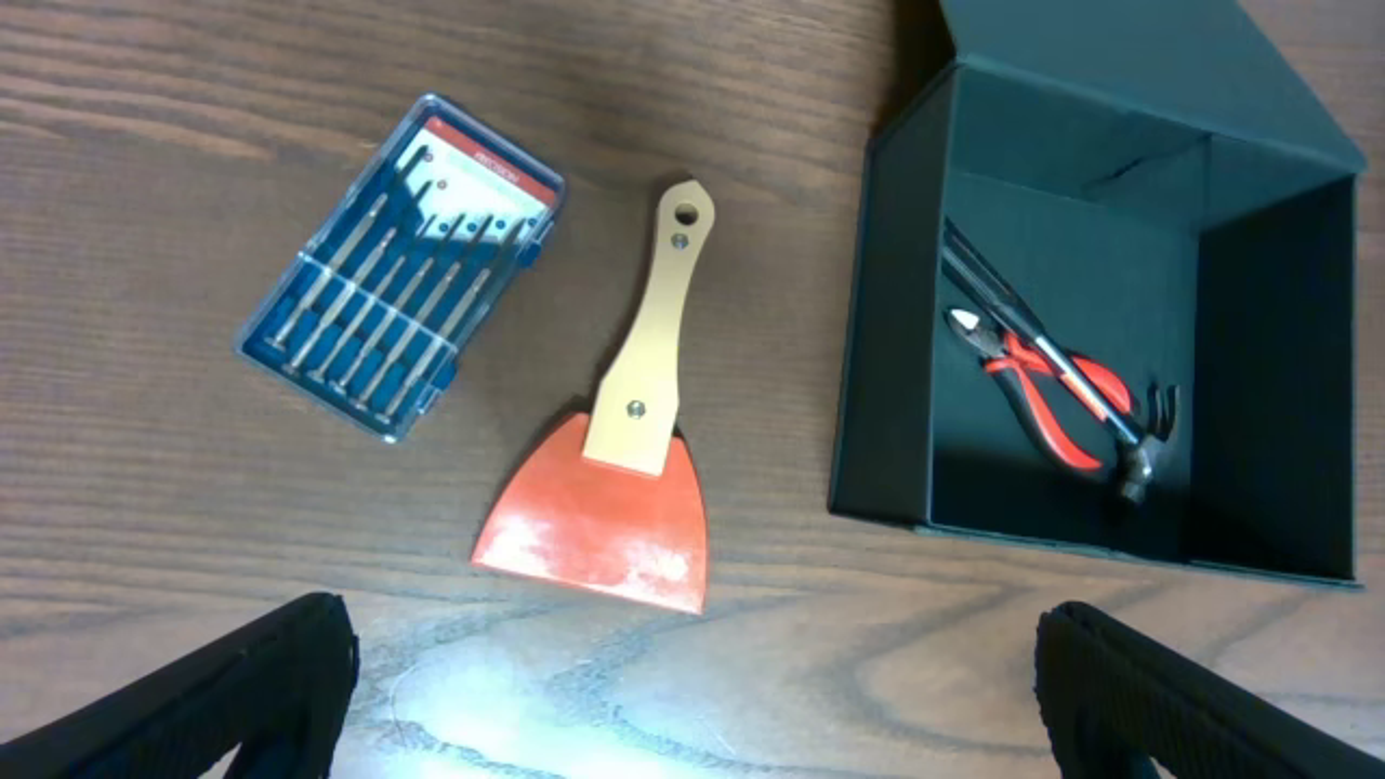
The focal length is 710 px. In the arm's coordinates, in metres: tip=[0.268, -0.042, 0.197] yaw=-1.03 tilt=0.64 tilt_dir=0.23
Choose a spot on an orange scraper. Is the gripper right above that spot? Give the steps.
Orange scraper: at (598, 516)
Going straight down, the gripper lands at: (586, 544)
Error right in the image ≈ 0.004 m
Error up in the image ≈ 0.011 m
Image right, in the arm's axes = (cos(yaw), sin(yaw)) = (cos(-1.03), sin(-1.03)) = (0.515, -0.857)
Image up, in the arm's axes = (-sin(yaw), cos(yaw)) = (0.857, 0.515)
Move = error right * image right + error up * image up = 0.004 * (0.515, -0.857) + 0.011 * (0.857, 0.515) = (0.011, 0.002) m
Goal = tip + move = (0.268, -0.042) + (0.011, 0.002) = (0.279, -0.040) m
Length of the move = sqrt(0.011^2 + 0.002^2) = 0.011 m
Lined up (within 0.02 m)? 0.011 < 0.02, so yes
